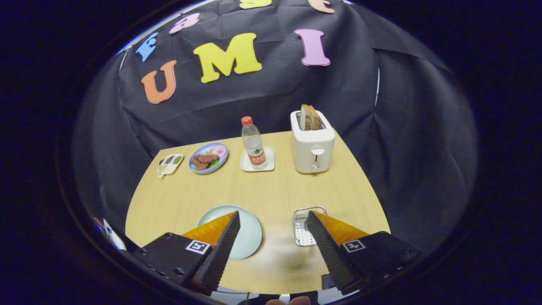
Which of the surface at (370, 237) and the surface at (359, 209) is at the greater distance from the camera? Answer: surface at (359, 209)
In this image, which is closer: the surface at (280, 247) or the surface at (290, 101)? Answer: surface at (280, 247)
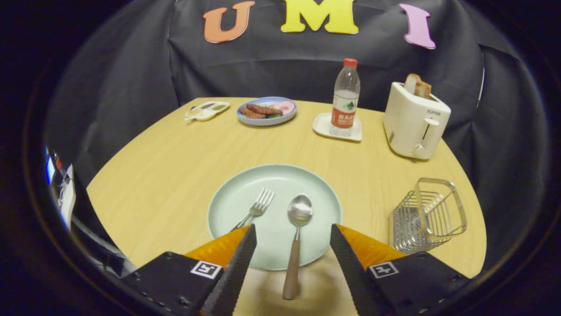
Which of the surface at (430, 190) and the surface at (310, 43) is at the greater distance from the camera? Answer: surface at (310, 43)
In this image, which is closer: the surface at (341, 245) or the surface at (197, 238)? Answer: surface at (341, 245)
